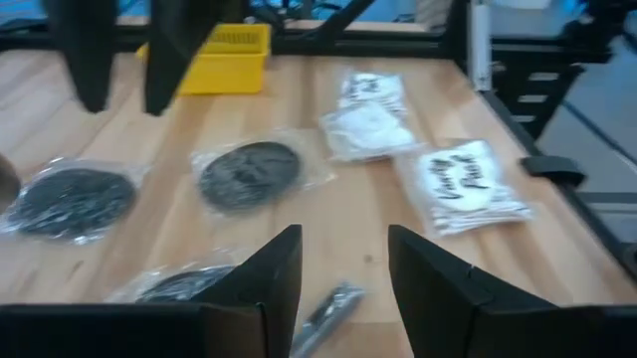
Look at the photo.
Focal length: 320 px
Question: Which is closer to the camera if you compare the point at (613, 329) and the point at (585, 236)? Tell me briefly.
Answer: The point at (613, 329).

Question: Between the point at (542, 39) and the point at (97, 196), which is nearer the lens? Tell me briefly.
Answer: Pretty sure it's the point at (97, 196).

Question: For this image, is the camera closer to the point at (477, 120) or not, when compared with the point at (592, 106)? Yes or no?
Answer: Yes

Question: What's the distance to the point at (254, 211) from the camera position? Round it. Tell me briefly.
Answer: Roughly 28 cm.

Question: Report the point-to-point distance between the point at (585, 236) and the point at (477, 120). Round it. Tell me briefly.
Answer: 18 cm

